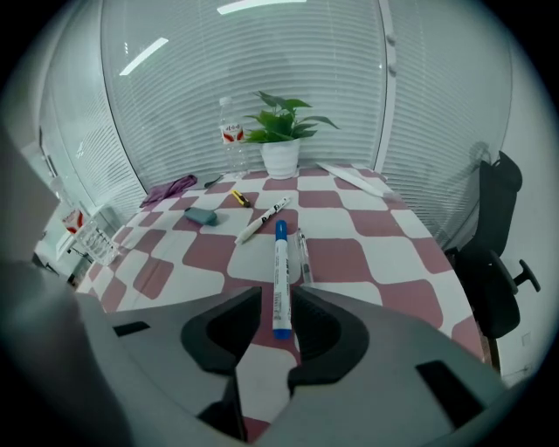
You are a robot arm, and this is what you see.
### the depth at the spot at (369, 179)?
Approximately 30.5cm.

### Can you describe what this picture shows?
A gripper reaches over a checked tabletop holding several pens, a potted plant, a bottle and a crumpled cloth, with window blinds behind.

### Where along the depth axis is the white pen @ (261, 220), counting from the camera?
I'd estimate 21.2cm.

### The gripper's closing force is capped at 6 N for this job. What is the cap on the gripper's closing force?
The closing force is capped at 6 N.

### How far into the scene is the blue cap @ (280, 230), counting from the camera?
Depth: 18.1cm.

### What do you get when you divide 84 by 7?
It's 12.

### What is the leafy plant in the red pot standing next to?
The plant's pot is white, not red, and it stands near a clear bottle.

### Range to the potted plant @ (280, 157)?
Maybe 29.5cm.

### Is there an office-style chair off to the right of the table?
Yes, there is.

